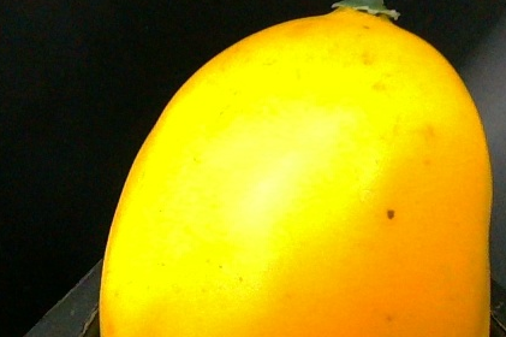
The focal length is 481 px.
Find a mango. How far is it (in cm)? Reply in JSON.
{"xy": [304, 241], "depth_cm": 5.9}
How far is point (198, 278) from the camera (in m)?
0.061
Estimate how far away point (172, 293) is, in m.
0.062
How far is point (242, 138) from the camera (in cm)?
6.3
